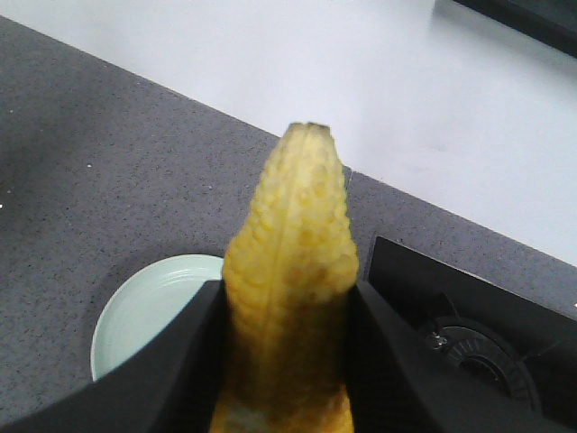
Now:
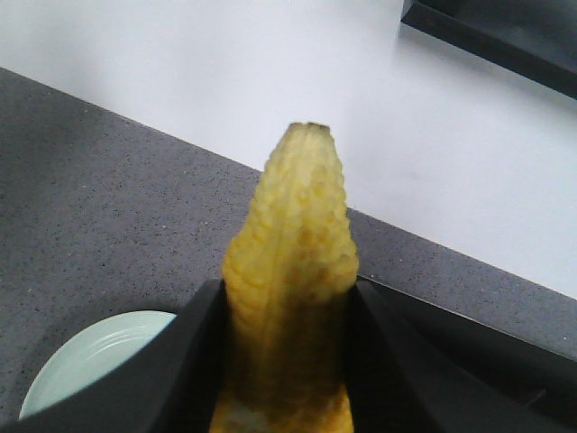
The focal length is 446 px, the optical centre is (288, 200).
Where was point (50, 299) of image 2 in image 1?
[113, 242]
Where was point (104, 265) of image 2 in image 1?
[158, 217]
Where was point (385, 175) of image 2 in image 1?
[412, 147]
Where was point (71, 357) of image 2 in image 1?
[136, 290]
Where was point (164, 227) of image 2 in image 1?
[210, 188]
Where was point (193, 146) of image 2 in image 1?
[234, 118]
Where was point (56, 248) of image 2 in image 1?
[117, 200]
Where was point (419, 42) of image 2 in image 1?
[452, 18]
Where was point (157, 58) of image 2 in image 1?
[209, 33]
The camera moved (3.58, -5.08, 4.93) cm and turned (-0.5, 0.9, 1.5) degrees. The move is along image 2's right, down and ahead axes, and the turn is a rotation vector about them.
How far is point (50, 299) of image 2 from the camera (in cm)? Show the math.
Same point in image 1: (113, 242)
Lens distortion: small
Corrected for the turn = (113, 242) rotated by (0.5, -0.9, -1.5) degrees = (106, 243)
Disparity in x = 106 - 50 = 56 px
Pixels from centre = 106 - 288 = -182 px
Depth = (focal length · move right - pixels from centre · move ahead) / disparity = (446 · 3.58 - (-182) · 4.93) / 56 = (1596.68 - (-897.26)) / 56 = 2493.94 / 56 = 44.5 cm
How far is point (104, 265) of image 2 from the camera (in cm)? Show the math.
Same point in image 1: (158, 217)
Lens distortion: small
Corrected for the turn = (158, 217) rotated by (0.5, -0.9, -1.5) degrees = (151, 217)
Disparity in y = 217 - 265 = -48 px
Pixels from centre = 217 - 200 = 17 px
Depth = (focal length · move down - pixels from centre · move ahead) / disparity = (446 · (-5.08) - 17 · 4.93) / (-48) = (-2265.68 - 83.81) / (-48) = -2349.49 / (-48) = 48.9 cm
